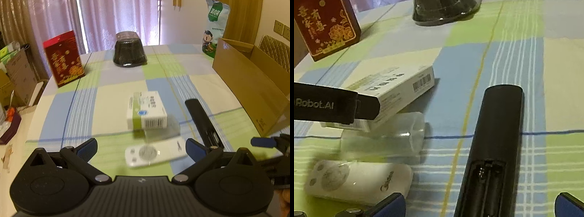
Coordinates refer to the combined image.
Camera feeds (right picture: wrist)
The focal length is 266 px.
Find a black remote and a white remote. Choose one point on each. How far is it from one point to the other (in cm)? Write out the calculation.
Black remote: at (494, 160), depth ≈ 19.7 cm
White remote: at (360, 179), depth ≈ 20.5 cm
Gap in the image plane ≈ 11.3 cm
Depth gap = 20.5 − 19.7 = 0.8 cm
Distance = √(gap in the image plane² + depth gap²) = √(11.3² + 0.8²) = 11.3 cm
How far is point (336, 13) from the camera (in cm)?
40.2
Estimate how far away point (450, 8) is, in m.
0.417
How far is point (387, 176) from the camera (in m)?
0.202
